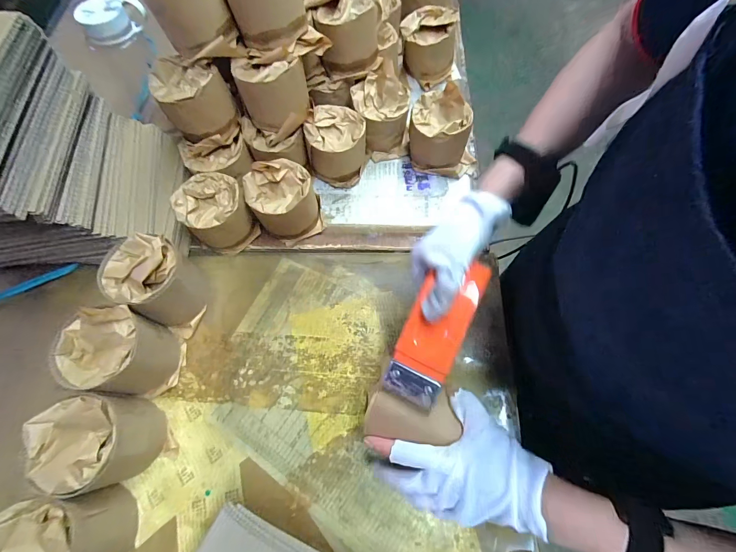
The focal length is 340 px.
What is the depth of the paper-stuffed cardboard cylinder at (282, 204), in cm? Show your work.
Edges: (282, 158), (282, 240)
Actual span: about 12.3 cm
Span in the image = 240 - 158 = 82 px
Depth = focal length * actual span / span in the image = 340 * 12.3 / 82 = 51.0 cm
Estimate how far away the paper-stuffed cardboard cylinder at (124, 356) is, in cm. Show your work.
Edges: (51, 351), (184, 351)
Actual span: about 16.6 cm
Span in the image = 184 - 51 = 133 px
Depth = focal length * actual span / span in the image = 340 * 16.6 / 133 = 42.4 cm
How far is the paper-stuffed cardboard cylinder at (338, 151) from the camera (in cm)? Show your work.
Edges: (334, 105), (334, 187)
Actual span: about 13.1 cm
Span in the image = 187 - 105 = 82 px
Depth = focal length * actual span / span in the image = 340 * 13.1 / 82 = 54.3 cm
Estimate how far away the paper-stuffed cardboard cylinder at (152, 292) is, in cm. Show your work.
Edges: (107, 254), (207, 304)
Actual span: about 15.1 cm
Span in the image = sqrt((207 - 107)^2 + (304 - 254)^2) = 112 px
Depth = focal length * actual span / span in the image = 340 * 15.1 / 112 = 45.8 cm
